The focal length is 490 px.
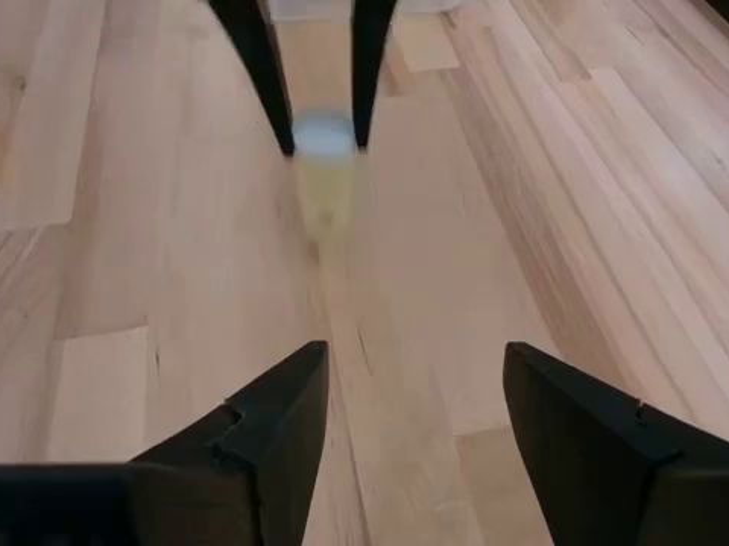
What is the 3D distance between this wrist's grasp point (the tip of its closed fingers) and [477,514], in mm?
136

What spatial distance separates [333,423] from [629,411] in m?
0.176

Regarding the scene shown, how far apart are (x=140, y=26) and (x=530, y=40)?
323 millimetres

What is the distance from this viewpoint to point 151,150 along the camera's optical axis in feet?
1.079

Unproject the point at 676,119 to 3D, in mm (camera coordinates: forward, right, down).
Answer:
(354, 230, -113)

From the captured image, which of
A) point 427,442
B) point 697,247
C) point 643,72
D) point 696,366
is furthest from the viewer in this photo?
point 643,72

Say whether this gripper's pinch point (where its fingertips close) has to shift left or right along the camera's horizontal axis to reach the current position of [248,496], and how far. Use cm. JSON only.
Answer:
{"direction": "left", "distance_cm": 2.7}

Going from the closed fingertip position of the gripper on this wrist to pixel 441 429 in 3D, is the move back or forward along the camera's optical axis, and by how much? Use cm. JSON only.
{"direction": "forward", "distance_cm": 12.1}

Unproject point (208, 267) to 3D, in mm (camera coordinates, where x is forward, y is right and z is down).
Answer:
(278, -87, -3)

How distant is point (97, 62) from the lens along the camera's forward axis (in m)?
0.381

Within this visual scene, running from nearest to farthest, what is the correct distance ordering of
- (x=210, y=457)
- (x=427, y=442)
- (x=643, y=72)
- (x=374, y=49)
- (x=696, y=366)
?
1. (x=210, y=457)
2. (x=374, y=49)
3. (x=427, y=442)
4. (x=696, y=366)
5. (x=643, y=72)

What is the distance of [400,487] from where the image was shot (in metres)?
0.215

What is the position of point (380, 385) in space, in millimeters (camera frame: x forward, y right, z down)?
(241, 8, 56)

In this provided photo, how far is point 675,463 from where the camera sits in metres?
0.057

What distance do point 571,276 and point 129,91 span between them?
0.330 m

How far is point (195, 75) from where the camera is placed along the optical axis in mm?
374

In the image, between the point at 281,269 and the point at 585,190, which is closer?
the point at 281,269

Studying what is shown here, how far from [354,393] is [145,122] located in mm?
244

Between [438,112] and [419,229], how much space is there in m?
0.108

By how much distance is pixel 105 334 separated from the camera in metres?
0.255

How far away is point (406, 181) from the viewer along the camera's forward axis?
1.037 feet

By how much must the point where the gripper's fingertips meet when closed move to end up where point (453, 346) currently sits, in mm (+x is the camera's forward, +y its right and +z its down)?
(145, 33, 19)

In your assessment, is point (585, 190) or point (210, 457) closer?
point (210, 457)

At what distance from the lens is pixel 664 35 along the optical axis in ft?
1.355

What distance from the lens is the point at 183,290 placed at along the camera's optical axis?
27.0cm

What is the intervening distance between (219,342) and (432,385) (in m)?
0.110

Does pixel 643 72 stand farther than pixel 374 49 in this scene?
Yes
